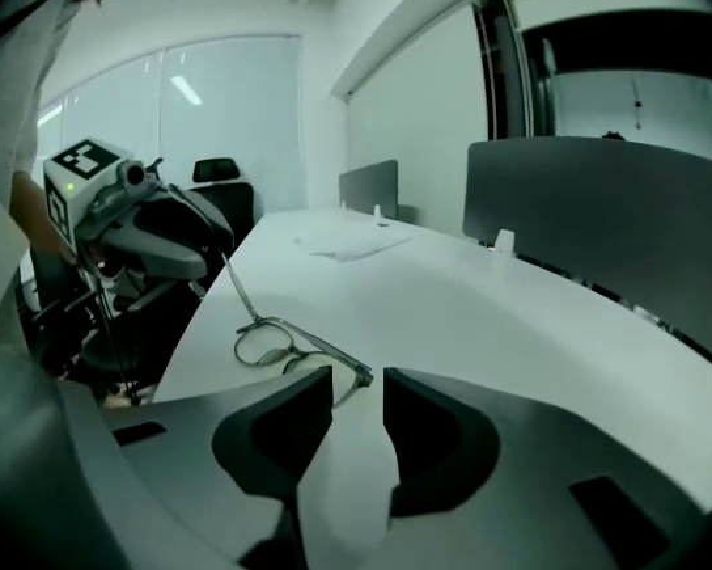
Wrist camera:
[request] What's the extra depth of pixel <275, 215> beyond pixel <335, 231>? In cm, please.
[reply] 59.2cm
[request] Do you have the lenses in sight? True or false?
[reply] true
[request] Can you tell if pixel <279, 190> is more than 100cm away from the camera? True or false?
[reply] true
